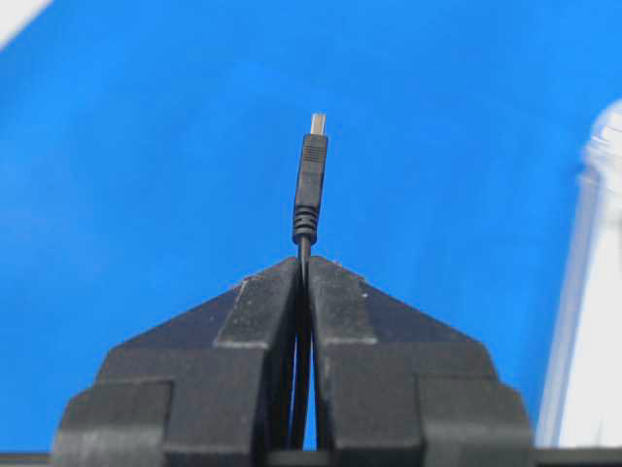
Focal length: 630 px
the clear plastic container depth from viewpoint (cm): 25.3
